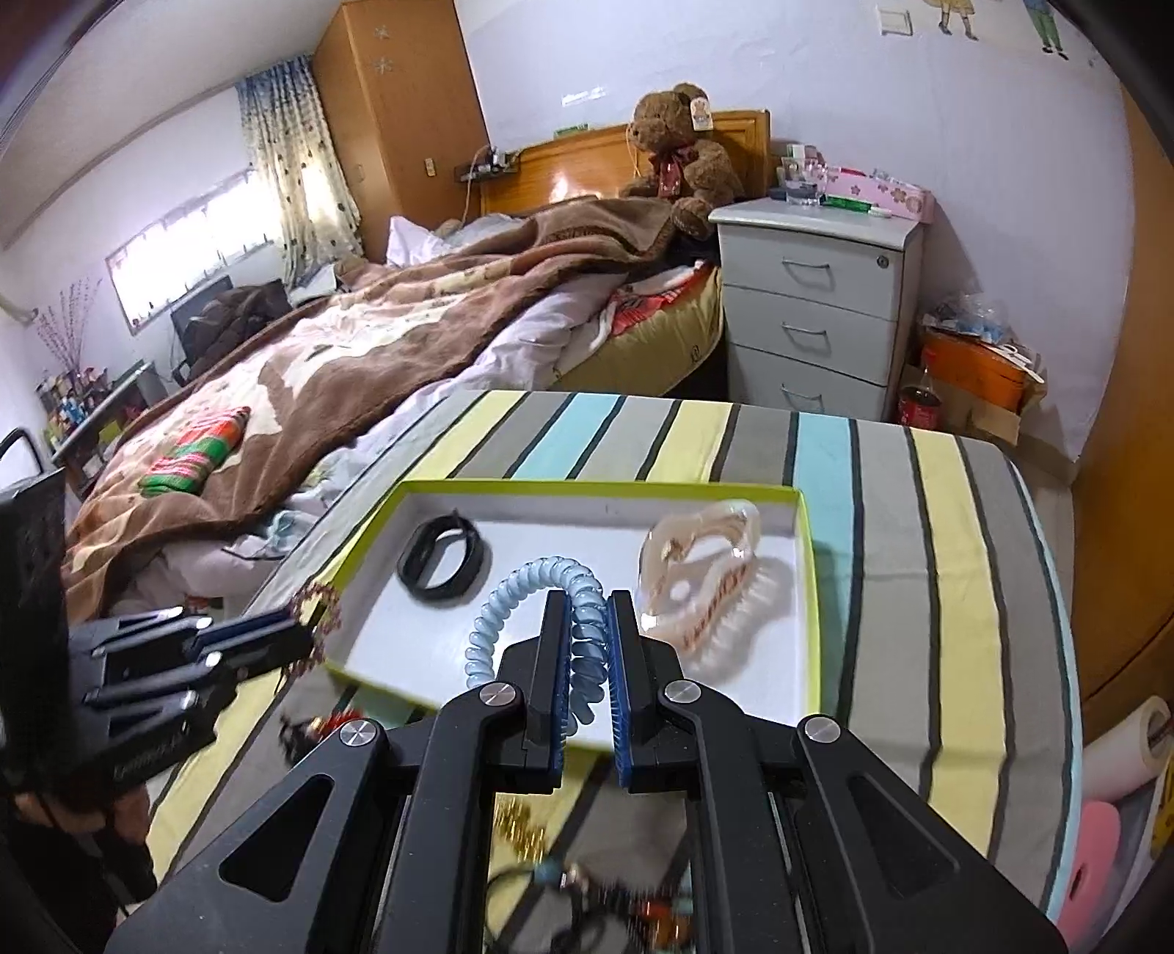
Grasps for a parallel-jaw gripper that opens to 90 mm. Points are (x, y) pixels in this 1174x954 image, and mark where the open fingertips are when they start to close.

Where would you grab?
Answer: [[393, 596], [495, 531]]

